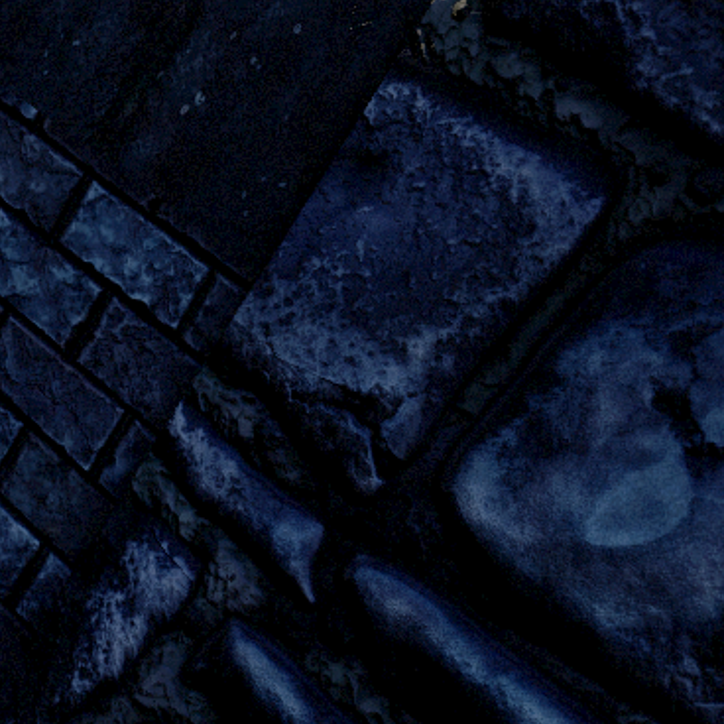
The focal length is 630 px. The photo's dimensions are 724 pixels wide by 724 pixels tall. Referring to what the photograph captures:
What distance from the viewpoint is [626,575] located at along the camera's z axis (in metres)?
0.80

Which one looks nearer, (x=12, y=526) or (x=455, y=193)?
(x=455, y=193)

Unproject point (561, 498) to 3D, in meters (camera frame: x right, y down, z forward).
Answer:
(0.28, 0.19, 0.85)

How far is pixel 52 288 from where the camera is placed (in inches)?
49.1

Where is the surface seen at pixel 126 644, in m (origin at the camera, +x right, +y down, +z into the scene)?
(-0.39, 0.48, 1.07)

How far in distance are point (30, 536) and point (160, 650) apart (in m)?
0.36

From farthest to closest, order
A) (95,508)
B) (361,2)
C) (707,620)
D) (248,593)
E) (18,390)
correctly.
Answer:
(18,390), (95,508), (361,2), (248,593), (707,620)

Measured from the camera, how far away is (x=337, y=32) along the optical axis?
3.58ft

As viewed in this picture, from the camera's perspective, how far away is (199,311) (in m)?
1.13

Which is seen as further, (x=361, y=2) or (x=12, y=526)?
(x=12, y=526)

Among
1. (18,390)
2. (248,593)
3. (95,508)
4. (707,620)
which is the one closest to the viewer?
(707,620)

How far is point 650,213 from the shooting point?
851mm

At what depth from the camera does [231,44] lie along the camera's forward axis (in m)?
1.16

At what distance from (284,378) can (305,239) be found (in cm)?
23

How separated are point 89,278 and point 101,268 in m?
0.03

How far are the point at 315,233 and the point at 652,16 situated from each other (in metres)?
0.57

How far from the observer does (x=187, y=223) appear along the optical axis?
1158mm

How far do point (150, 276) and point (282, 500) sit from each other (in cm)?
48

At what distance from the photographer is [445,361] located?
93 cm

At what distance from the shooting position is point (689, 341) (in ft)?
2.67

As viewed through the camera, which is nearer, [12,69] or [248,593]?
[248,593]

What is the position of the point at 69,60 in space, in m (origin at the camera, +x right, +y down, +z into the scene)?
(-0.53, -0.55, 1.28)

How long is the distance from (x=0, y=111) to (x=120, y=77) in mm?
276
